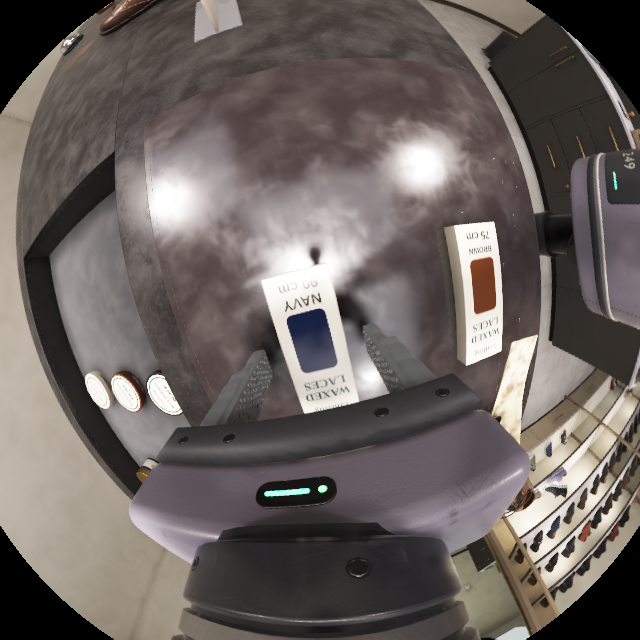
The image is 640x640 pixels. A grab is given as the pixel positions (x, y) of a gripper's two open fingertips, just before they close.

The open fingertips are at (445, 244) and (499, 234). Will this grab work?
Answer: No

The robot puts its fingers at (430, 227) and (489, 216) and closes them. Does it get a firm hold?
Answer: No

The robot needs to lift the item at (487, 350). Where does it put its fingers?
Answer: [[438, 287], [502, 265]]

